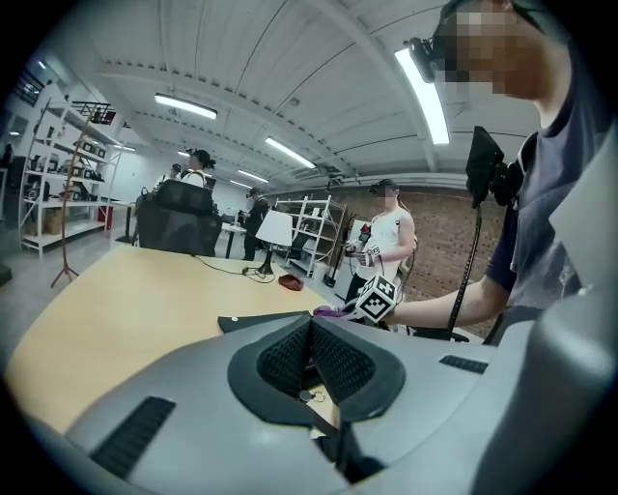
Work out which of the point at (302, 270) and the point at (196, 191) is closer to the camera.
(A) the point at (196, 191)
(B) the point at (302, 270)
(A) the point at (196, 191)
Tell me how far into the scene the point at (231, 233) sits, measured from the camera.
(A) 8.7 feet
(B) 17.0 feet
(A) 8.7 feet
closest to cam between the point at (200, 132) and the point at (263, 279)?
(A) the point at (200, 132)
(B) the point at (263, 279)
(B) the point at (263, 279)
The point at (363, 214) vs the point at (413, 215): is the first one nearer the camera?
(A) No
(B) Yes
(A) No
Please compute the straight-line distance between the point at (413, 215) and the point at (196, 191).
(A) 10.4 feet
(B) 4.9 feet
(A) 10.4 feet
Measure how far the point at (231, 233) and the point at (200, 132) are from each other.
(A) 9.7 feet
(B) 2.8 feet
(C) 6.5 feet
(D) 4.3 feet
(A) 9.7 feet
